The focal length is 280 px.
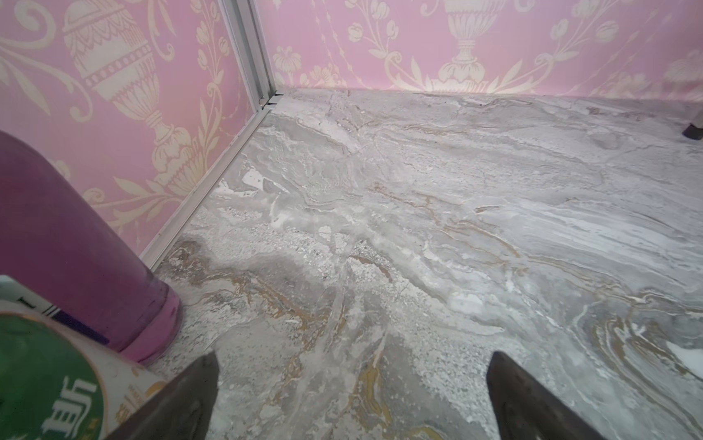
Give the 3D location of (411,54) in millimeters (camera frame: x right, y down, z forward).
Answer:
(90, -231, 405)

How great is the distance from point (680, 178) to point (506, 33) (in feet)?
0.804

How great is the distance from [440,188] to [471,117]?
0.136m

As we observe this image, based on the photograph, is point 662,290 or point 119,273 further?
point 662,290

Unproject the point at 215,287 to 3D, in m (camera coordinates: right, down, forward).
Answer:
(-0.107, 0.049, 0.220)

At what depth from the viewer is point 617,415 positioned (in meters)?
0.155

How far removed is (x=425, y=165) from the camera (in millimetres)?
298

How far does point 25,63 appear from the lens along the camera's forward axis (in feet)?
0.645

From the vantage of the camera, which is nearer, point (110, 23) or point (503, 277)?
point (503, 277)

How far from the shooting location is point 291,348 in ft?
0.617

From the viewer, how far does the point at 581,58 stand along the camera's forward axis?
364 mm

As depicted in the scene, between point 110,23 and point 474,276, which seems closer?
point 474,276

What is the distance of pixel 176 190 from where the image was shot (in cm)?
34.3

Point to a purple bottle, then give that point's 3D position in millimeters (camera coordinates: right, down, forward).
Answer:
(45, 244), at (-132, 10, 120)

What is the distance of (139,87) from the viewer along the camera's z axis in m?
0.280

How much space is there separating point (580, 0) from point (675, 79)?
17.3 centimetres

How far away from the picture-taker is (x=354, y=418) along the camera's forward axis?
162 millimetres

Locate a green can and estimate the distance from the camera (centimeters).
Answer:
(23, 386), 9.1 centimeters

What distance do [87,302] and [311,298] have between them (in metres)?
0.124
